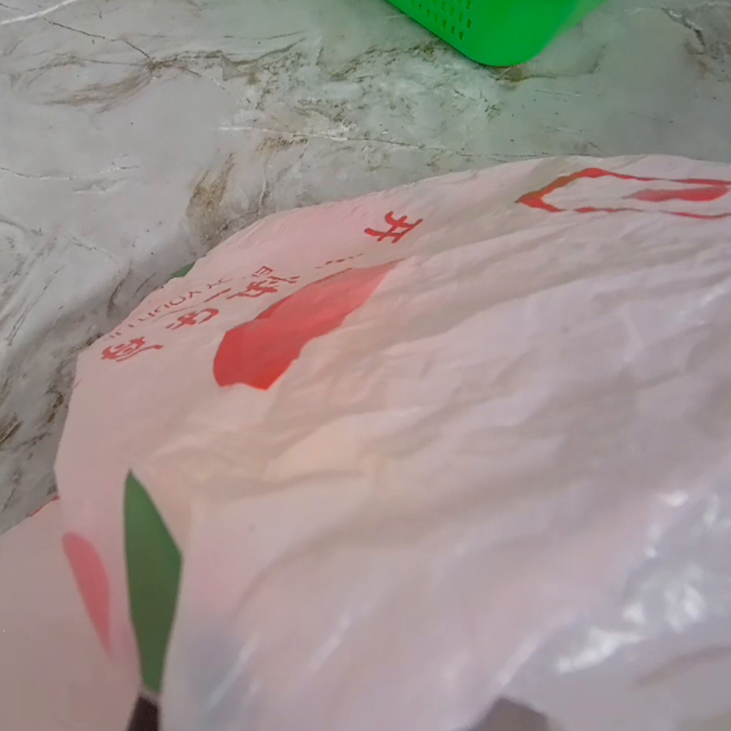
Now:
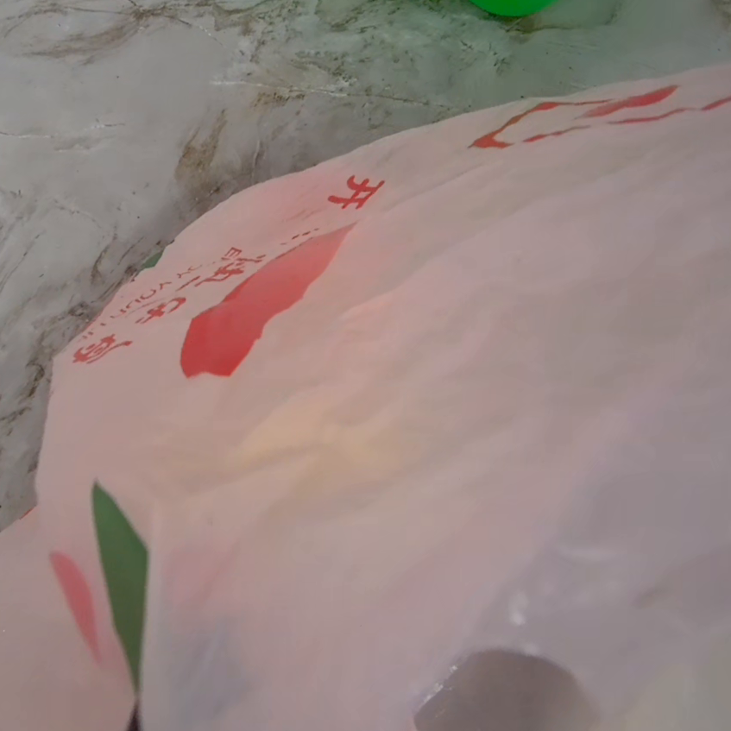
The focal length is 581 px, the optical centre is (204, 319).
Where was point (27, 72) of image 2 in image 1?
[47, 119]
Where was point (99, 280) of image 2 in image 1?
[115, 311]
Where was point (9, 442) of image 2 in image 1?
[30, 465]
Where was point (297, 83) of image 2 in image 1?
[300, 128]
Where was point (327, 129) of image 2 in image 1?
[329, 171]
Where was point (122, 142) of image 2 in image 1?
[137, 184]
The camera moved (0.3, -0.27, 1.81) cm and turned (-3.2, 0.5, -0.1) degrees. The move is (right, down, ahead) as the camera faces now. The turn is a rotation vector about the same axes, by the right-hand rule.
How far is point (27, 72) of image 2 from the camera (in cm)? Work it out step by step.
Match in image 1: (47, 119)
Lens distortion: small, but non-square pixels can throw off triangulation
Depth ≈ 38.8 cm
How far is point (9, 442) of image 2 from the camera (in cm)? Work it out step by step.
Match in image 1: (30, 465)
Lens distortion: small, but non-square pixels can throw off triangulation
Depth ≈ 29.4 cm
